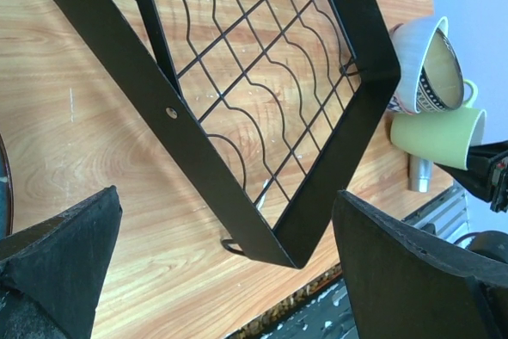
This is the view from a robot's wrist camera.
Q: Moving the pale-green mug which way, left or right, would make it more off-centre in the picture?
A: right
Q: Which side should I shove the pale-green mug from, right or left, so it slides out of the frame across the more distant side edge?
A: right
